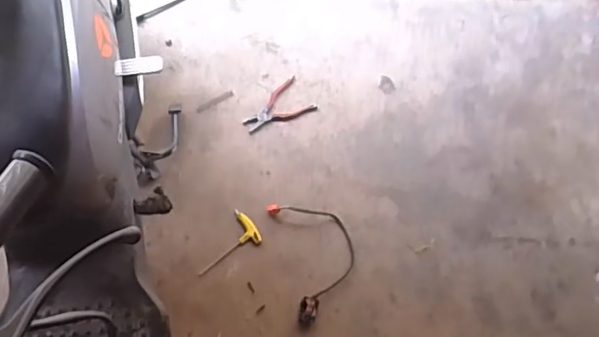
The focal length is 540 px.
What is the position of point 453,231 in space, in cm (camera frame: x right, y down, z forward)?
(39.4, 16.2, 145.9)

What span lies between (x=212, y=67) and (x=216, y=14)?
187mm

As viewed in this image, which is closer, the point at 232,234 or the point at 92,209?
the point at 92,209

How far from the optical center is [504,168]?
1.539 m

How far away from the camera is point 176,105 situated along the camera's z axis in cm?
144.5

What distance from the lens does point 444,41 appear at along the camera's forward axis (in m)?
1.637

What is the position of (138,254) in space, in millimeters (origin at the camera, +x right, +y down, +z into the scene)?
(-337, 178, 1092)

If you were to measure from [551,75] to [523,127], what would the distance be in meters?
0.182

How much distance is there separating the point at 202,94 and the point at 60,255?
62.1cm

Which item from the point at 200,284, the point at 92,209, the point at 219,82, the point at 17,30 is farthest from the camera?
the point at 219,82

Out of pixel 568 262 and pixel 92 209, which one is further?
pixel 568 262

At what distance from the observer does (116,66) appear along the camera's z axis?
97.9cm

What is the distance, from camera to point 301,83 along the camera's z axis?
152.4cm

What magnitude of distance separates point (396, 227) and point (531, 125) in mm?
489

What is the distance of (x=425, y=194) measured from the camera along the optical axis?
1.445 meters

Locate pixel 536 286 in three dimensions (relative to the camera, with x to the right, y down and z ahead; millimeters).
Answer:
(598, 300, 1460)

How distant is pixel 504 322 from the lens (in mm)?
1448

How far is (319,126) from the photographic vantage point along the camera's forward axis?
149.6cm

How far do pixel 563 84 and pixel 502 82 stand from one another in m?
0.160

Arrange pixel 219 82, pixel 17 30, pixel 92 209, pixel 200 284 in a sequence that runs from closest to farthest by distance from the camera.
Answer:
1. pixel 17 30
2. pixel 92 209
3. pixel 200 284
4. pixel 219 82

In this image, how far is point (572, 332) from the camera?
4.741 feet

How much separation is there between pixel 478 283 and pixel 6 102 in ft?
3.991

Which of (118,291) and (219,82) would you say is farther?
(219,82)
